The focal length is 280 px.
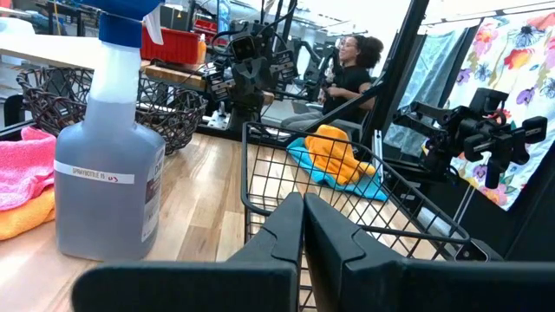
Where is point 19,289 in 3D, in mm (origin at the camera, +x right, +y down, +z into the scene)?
(-231, 117, 248)

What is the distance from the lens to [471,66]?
2538mm

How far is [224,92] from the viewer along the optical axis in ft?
1.97

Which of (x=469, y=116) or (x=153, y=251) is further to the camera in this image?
(x=469, y=116)

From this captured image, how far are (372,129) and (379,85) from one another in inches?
4.74

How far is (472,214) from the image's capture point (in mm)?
2266

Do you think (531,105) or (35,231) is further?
(531,105)

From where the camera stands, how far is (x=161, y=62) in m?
1.92

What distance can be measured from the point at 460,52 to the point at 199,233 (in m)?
3.16

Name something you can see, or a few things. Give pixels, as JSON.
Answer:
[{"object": "person", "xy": [352, 74]}]

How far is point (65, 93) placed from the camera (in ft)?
1.90

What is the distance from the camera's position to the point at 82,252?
28.5cm

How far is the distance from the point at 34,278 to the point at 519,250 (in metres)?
2.52

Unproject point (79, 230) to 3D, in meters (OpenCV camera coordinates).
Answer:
(-0.197, 0.071, 0.274)

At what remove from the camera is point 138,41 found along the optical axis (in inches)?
9.98

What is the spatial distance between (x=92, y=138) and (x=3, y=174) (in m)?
0.20

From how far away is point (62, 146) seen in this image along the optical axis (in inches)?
9.95

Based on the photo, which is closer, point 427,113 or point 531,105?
point 427,113
